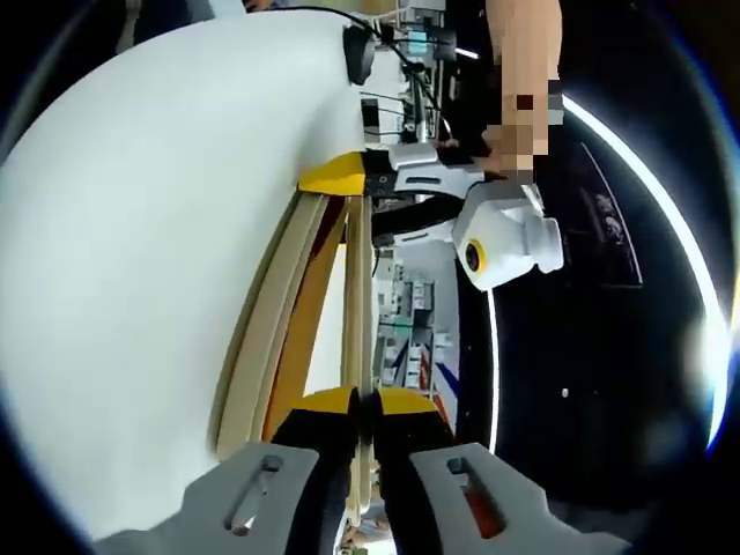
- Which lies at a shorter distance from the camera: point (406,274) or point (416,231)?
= point (416,231)
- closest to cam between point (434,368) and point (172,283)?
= point (172,283)
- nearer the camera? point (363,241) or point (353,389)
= point (353,389)
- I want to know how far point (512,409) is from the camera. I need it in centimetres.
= 261.5
